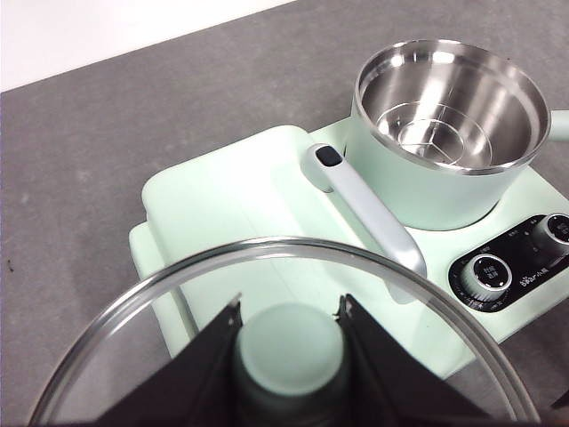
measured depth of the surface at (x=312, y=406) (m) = 0.088
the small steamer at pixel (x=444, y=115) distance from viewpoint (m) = 0.393
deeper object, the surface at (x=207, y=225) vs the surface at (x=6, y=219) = surface at (x=6, y=219)
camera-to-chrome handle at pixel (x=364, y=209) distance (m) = 0.290
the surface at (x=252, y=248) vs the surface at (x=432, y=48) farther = surface at (x=432, y=48)
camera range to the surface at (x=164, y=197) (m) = 0.341
